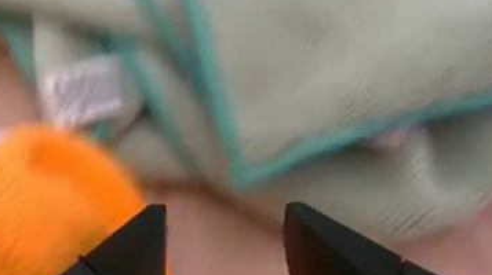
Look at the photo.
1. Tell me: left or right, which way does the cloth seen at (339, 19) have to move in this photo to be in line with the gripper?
left
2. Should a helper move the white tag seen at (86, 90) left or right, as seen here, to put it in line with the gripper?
right
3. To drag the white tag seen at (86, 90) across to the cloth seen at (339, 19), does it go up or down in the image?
up
